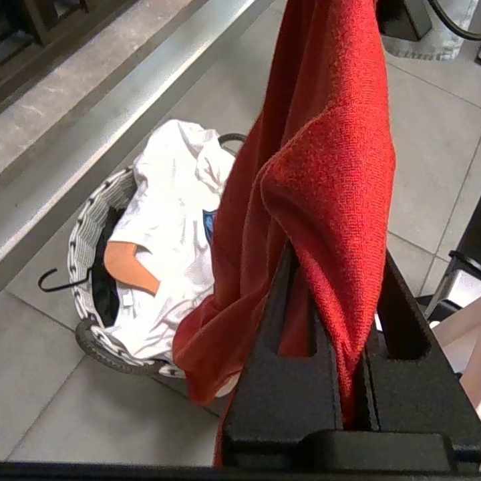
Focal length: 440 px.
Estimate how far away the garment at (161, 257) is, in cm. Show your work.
Actual size: about 41.3 cm
Edge pixels: (141, 363), (188, 123)
Size in the image = sqrt((188 - 141)^2 + (363 - 123)^2) = 245 px
Distance from the camera = focal length * actual size / size in the image = 440 * 41.3 / 245 = 74.2 cm
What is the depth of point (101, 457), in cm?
85.9
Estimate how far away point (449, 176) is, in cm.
130.2
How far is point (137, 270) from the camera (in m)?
0.69
